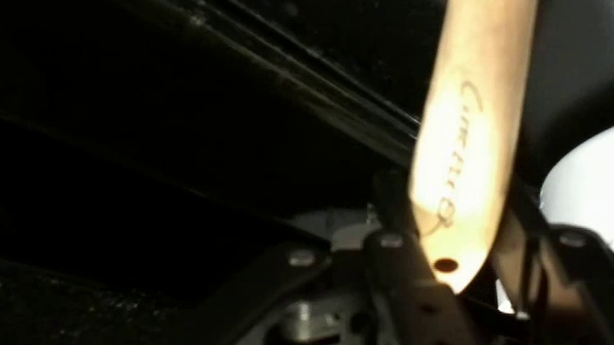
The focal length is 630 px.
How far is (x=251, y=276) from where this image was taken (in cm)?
11.5

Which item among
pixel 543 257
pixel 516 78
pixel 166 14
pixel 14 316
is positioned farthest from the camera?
pixel 166 14

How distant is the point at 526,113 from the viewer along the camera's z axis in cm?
41.1

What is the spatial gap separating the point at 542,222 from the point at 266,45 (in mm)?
228

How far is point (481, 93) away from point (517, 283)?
45mm

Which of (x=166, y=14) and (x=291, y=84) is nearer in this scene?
(x=166, y=14)

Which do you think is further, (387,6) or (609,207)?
(609,207)

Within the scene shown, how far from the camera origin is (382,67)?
36.4 cm

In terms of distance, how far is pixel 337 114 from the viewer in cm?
37.5

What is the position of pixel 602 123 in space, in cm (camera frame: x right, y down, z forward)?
(20.2, -3.4, 41.9)

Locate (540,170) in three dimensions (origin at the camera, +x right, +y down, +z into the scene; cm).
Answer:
(18.3, -0.2, 48.2)

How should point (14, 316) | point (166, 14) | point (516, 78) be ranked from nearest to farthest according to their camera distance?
point (516, 78) → point (14, 316) → point (166, 14)

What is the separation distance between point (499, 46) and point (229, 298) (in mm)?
86

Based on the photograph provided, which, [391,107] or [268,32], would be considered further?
[391,107]

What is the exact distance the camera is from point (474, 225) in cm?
15.1

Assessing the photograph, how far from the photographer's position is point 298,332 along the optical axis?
0.385 ft

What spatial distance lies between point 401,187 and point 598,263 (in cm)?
5.2

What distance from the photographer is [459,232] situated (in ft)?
0.499

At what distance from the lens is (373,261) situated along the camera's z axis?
0.394ft

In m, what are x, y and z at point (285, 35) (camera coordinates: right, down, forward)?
(-0.012, -0.075, 0.340)

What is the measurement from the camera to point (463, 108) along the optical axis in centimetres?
14.8

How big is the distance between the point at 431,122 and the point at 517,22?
31mm

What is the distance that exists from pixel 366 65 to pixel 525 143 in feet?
0.511
